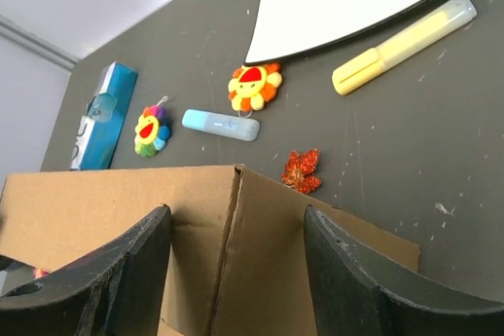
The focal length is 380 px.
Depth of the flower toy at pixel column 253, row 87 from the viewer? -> ~39.5 cm
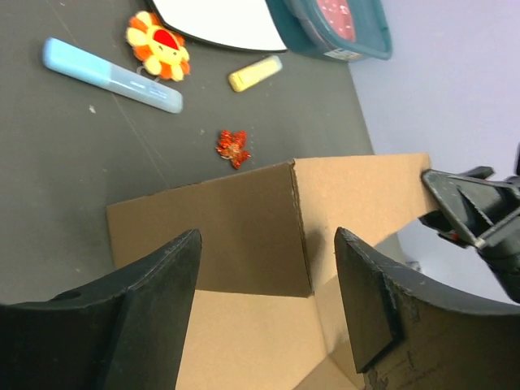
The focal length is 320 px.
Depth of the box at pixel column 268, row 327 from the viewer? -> ~35.9 cm
